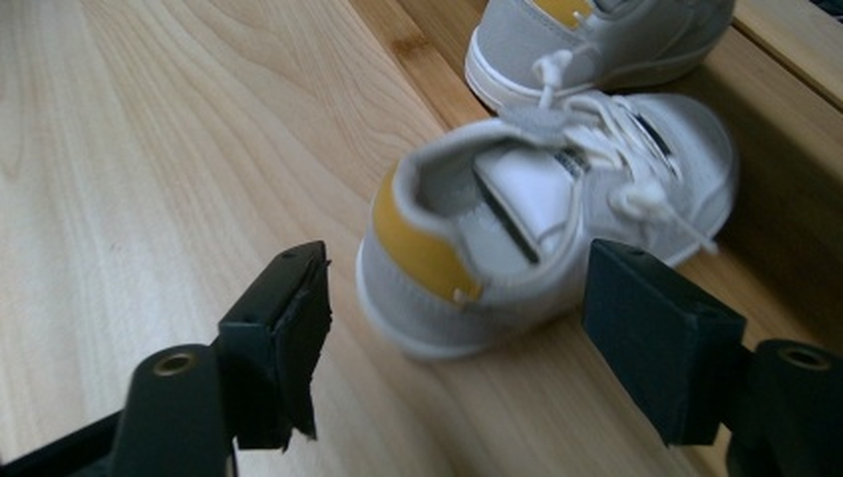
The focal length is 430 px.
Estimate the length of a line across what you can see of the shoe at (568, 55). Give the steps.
Physical size ≈ 12.5 cm
Edge pixels: (468, 55), (702, 55)
Size in pixels = 702 - 468 = 234 px
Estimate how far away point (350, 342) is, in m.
0.164
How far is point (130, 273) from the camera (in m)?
0.169
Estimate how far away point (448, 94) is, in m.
0.225
